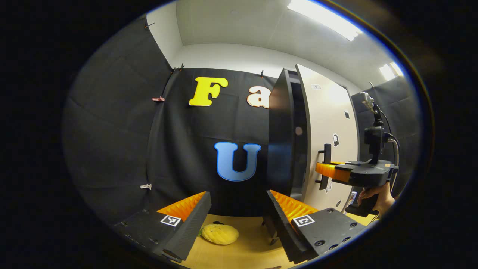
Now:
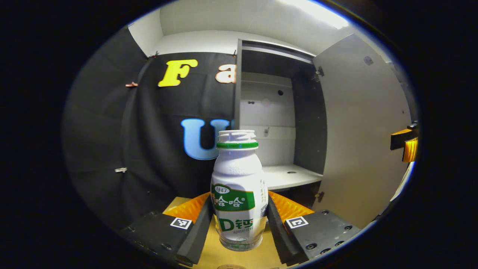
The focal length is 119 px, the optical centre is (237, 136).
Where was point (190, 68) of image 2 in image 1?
[221, 87]
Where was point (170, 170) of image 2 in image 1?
[200, 190]
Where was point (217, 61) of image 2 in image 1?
[246, 81]
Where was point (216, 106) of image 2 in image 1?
[249, 130]
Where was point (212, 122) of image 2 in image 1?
[245, 146]
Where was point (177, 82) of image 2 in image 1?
[209, 102]
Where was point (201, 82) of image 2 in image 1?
[233, 104]
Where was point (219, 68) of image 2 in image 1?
[249, 90]
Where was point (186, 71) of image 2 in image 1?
[217, 91]
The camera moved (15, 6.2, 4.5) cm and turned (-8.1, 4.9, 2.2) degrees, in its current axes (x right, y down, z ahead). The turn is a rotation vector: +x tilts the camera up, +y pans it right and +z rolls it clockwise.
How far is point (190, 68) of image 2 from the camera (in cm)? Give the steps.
Same point in image 1: (221, 87)
Lens distortion: too large to triangulate
Depth ≈ 74.7 cm
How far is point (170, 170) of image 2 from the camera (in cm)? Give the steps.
Same point in image 1: (200, 190)
Lens distortion: too large to triangulate
Depth ≈ 68.7 cm
